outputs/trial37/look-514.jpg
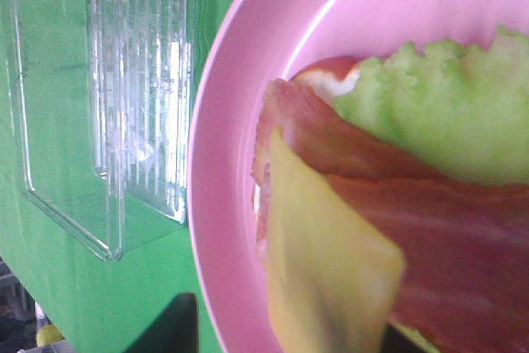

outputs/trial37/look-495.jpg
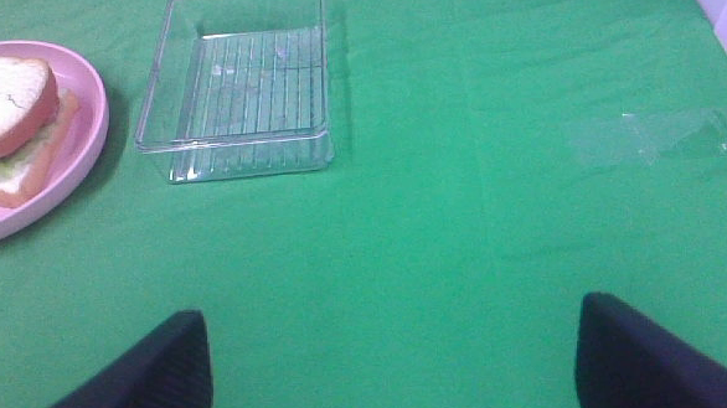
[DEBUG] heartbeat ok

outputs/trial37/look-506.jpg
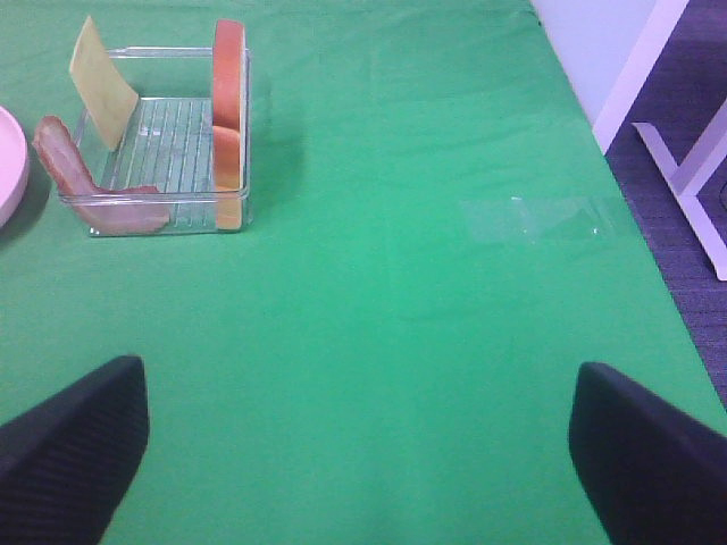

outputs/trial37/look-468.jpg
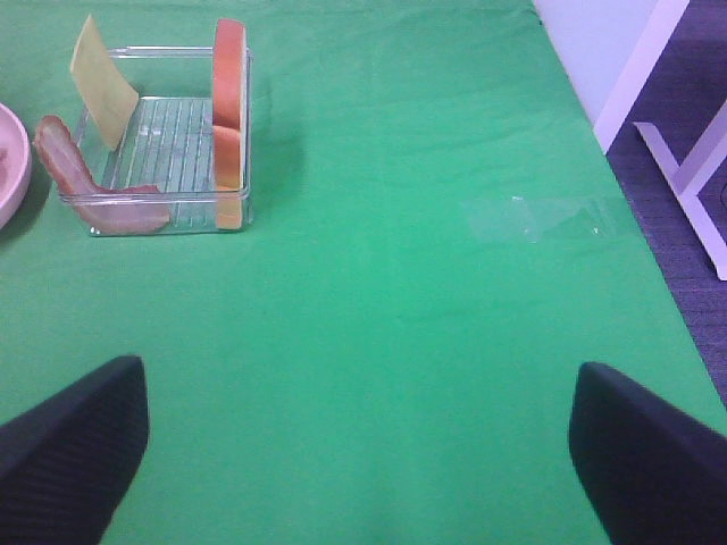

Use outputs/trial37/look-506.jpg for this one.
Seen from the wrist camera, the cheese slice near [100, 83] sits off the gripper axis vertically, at 0.034 metres up.
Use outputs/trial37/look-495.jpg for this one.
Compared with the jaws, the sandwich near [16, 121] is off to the left.
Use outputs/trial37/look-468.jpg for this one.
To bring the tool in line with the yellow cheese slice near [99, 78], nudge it left.
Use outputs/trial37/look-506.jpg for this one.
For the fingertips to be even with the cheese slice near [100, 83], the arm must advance 0.391 metres.
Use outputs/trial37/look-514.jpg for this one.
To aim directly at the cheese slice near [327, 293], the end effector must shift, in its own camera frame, up.
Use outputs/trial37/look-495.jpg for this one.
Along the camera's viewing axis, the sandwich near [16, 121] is 0.434 metres out.
